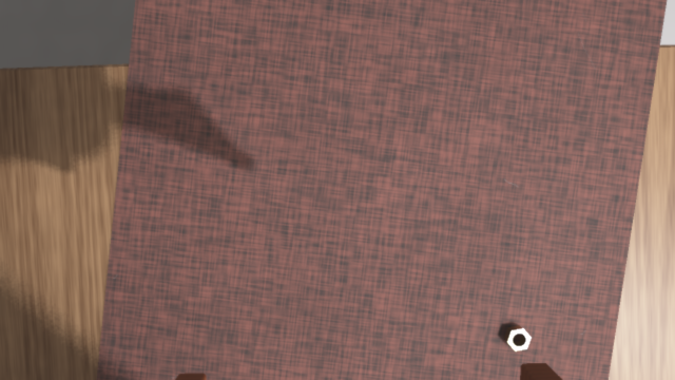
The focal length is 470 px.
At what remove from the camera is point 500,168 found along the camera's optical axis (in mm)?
292

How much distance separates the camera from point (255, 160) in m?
0.291

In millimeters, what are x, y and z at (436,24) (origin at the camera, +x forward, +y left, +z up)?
(288, -61, 102)

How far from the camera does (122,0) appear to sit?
907mm

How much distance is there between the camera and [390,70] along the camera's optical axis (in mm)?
289

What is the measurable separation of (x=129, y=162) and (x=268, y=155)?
0.086 metres

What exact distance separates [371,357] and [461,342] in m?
0.058

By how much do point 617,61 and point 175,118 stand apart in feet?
0.906

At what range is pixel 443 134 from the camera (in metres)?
0.291

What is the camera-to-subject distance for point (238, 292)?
294 mm

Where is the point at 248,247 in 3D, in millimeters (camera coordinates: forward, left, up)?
(293, 56, -36)

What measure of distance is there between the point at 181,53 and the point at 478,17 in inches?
7.23

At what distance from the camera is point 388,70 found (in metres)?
0.289

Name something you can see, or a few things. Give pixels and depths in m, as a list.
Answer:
- nut [523, 340]: 0.294 m

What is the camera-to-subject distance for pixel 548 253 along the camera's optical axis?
295 mm
